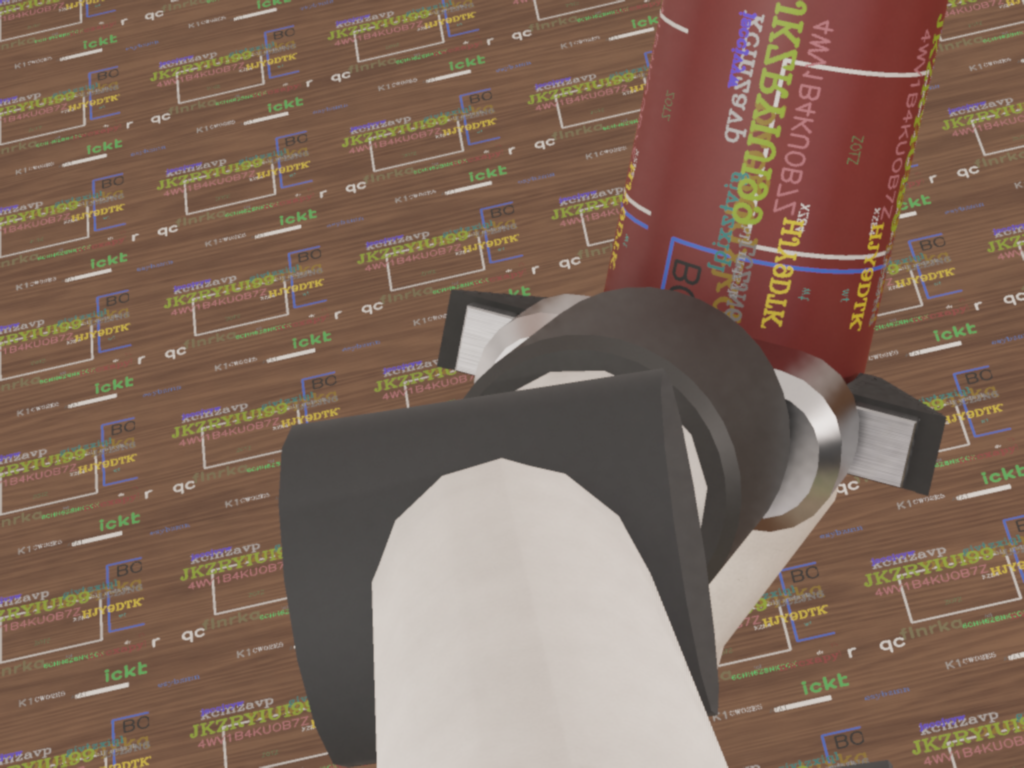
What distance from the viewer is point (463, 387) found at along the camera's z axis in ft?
9.284

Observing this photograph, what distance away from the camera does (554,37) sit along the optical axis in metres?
3.182

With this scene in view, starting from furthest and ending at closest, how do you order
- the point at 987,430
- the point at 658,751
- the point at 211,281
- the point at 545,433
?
1. the point at 211,281
2. the point at 987,430
3. the point at 545,433
4. the point at 658,751

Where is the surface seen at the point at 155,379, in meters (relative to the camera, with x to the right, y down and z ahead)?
(-0.310, -0.004, 2.917)

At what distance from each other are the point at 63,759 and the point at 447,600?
6.706 ft

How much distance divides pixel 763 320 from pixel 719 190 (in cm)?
3.7

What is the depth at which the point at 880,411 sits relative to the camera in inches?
34.33

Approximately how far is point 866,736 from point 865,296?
157.2 centimetres

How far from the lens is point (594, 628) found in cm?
55.7

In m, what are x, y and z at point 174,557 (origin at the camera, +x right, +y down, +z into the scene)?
(-0.276, 0.142, 2.742)

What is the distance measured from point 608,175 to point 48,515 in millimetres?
594

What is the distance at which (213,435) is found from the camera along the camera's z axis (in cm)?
284.6

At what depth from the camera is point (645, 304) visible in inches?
32.38

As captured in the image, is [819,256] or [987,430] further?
[987,430]

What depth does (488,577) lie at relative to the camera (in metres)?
0.597

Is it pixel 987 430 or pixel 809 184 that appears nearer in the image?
pixel 809 184

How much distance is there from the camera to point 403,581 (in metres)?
0.637

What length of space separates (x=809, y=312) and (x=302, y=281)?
209.6cm

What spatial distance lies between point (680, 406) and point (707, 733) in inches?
9.76

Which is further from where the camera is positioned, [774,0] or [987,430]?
[987,430]

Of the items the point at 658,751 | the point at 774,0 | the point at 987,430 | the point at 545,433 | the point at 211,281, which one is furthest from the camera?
the point at 211,281

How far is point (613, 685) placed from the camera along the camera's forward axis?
52.1cm

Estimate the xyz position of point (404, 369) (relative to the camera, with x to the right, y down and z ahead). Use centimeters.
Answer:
(-9.2, -1.2, 286.2)
